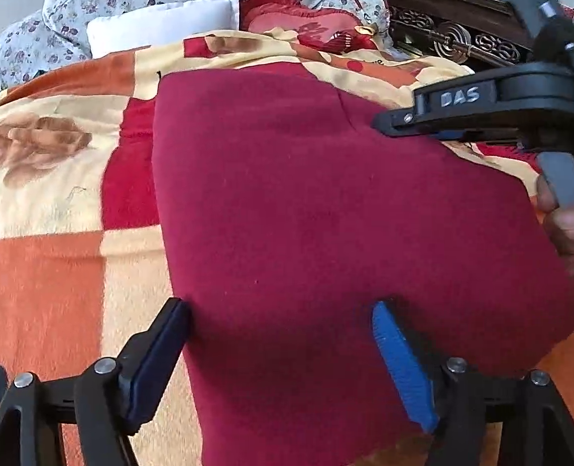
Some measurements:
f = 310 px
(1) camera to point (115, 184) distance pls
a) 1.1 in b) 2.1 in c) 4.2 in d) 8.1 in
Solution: d) 8.1 in
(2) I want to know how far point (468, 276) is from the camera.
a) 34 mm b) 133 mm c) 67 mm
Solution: b) 133 mm
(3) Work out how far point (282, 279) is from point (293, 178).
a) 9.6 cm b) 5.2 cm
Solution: b) 5.2 cm
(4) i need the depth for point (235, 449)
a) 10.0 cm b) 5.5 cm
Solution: a) 10.0 cm
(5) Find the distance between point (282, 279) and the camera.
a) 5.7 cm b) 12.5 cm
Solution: b) 12.5 cm
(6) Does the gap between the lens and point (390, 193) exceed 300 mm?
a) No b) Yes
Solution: a) No
